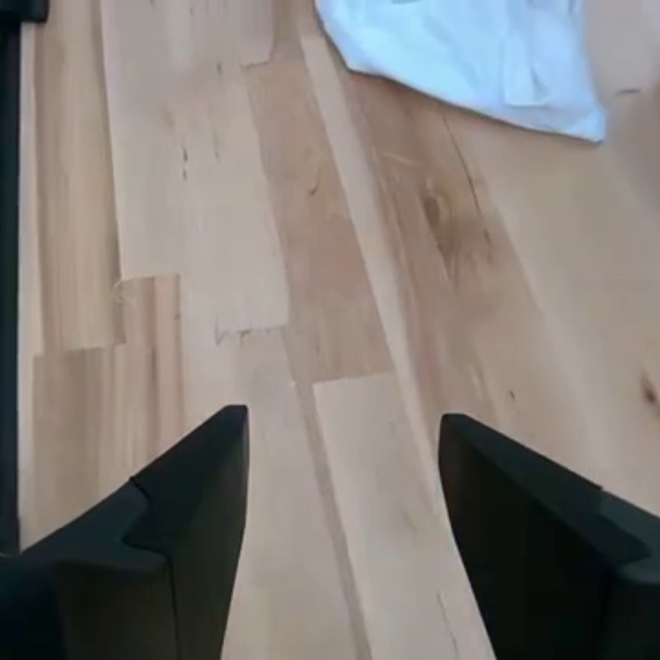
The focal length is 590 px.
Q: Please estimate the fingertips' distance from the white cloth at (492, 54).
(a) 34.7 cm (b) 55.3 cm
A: a
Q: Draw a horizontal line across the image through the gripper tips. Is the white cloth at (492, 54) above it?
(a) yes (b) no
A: a
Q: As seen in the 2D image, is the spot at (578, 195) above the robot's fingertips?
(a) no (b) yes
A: b
